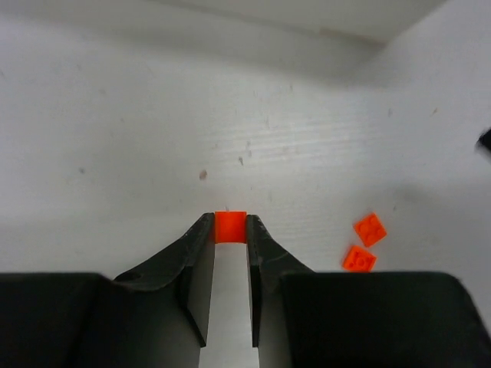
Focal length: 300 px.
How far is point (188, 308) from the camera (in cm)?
6.9
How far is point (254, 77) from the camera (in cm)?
18.9
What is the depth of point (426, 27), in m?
0.20
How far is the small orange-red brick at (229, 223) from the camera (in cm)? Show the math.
Physical size ≈ 1.5 cm
Opposite edges: (229, 211), (229, 242)
Size in the image = 242 - 211 = 31 px
Distance from the camera = focal length · physical size / size in the image = 300 · 1.5 / 31 = 14.5 cm
